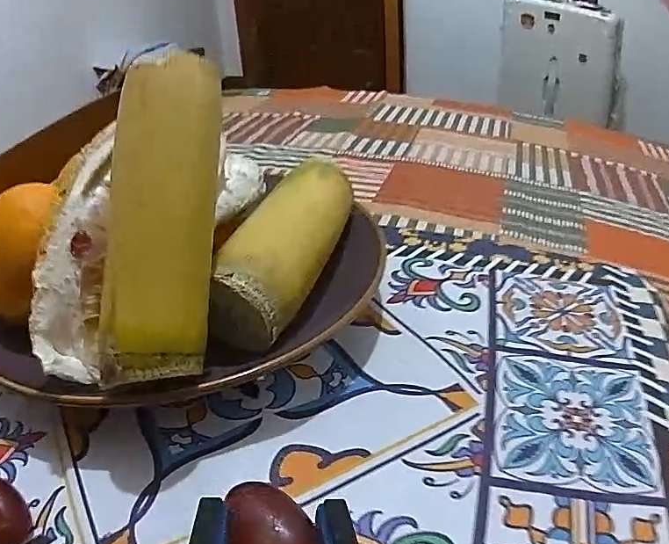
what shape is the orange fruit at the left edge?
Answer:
it's round, like a ball.
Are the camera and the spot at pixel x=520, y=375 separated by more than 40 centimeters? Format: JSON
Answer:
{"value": false}
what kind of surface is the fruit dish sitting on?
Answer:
it's on a table covered with colorful patterned cloth.
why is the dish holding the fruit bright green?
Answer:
it isn't bright green, the dish is dark brown.
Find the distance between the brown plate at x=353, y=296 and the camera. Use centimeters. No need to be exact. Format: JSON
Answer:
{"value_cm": 21}
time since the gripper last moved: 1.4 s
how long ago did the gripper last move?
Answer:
the gripper last moved 1.4 s ago.
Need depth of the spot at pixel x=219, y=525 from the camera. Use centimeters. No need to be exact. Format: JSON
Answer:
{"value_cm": 10}
